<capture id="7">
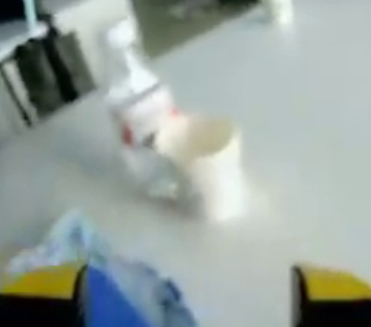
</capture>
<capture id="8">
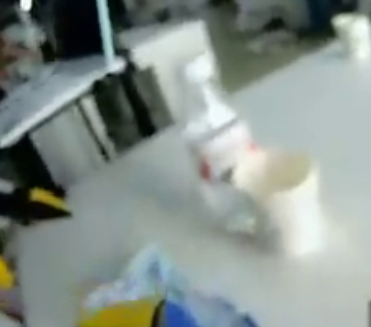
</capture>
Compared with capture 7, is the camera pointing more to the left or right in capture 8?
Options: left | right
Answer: left
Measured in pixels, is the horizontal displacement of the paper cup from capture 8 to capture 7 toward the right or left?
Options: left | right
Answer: left
